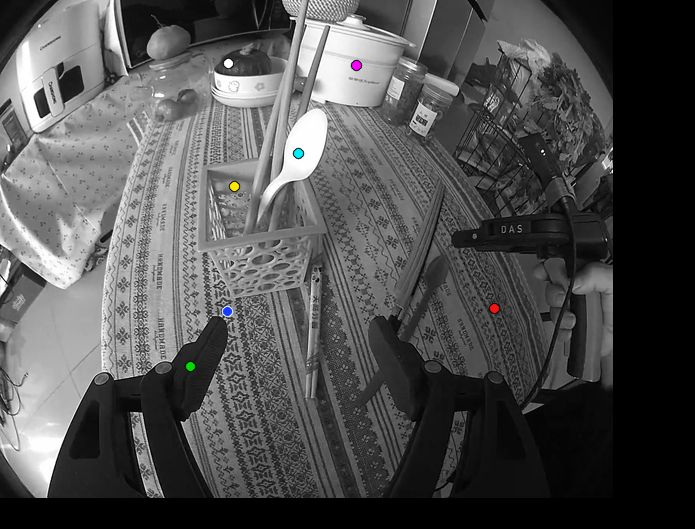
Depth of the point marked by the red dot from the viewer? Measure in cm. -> 22.6
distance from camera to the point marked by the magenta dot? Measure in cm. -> 31.1
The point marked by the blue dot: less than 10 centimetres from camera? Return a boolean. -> False
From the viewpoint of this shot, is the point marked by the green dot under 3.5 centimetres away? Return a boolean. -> False
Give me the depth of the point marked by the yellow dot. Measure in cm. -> 18.2
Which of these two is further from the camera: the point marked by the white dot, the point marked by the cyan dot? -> point marked by the white dot
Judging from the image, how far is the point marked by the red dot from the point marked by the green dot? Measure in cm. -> 33.5
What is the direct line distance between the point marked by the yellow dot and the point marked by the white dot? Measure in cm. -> 32.6
